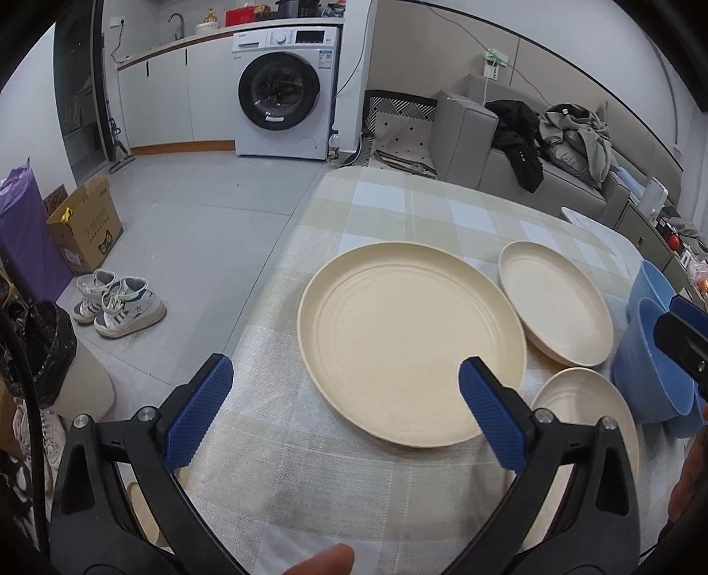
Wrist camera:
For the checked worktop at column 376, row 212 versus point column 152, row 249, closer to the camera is the checked worktop at column 376, row 212.
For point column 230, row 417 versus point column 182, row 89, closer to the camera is point column 230, row 417.
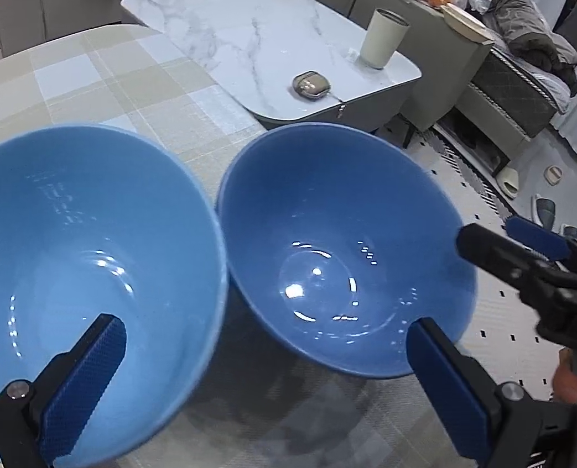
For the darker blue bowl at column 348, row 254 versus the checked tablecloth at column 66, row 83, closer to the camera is the darker blue bowl.
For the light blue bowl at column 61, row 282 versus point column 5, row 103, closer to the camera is the light blue bowl at column 61, row 282.
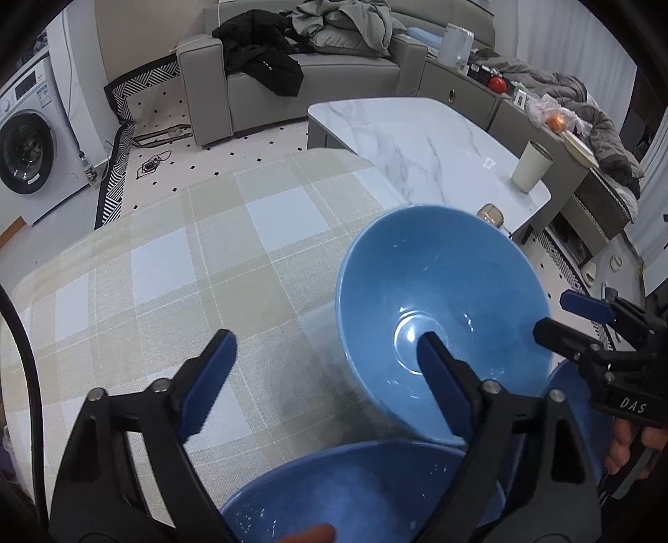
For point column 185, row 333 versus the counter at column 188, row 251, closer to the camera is point column 185, row 333.
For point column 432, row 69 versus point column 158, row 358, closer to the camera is point column 158, row 358.
